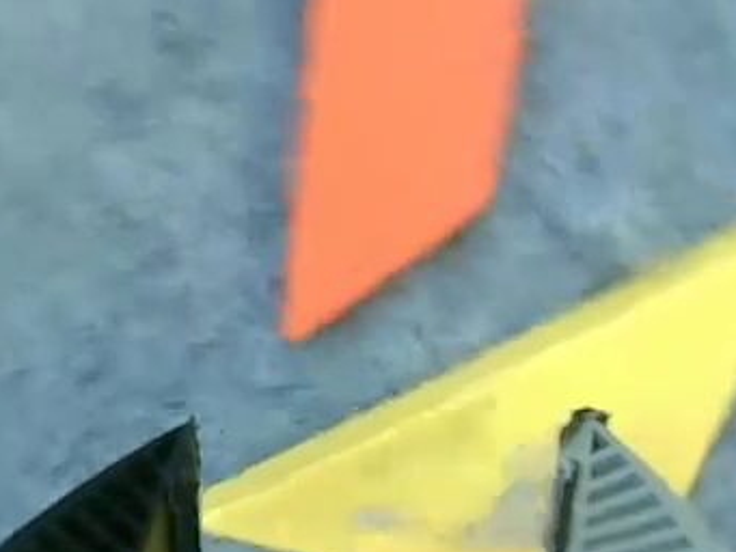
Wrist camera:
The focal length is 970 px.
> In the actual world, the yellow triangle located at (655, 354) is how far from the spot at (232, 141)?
About 6.3 cm apart.
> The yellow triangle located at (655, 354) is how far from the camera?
It's about 13.6 cm away.
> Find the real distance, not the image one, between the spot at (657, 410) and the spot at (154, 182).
Best guess: 7.6 cm.
